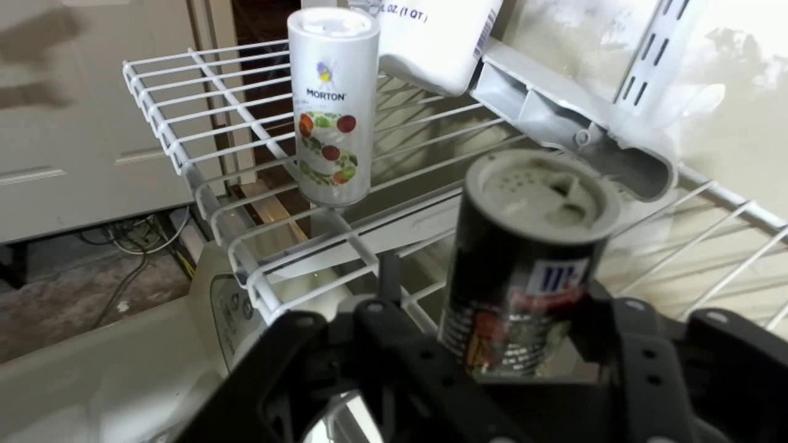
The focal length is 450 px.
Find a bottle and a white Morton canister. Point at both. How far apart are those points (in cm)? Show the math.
Bottle: pixel (436, 31), depth ≈ 30.7 cm
White Morton canister: pixel (332, 32), depth ≈ 19.7 cm
Gap in the image plane ≈ 7.2 cm
Depth gap = 30.7 - 19.7 = 11.0 cm
Distance = sqrt(gap in the image plane^2 + depth gap^2) = sqrt(7.2^2 + 11.0^2) = 13.1 cm
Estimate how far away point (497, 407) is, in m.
0.077
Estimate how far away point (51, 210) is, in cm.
159.2
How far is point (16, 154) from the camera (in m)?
1.419
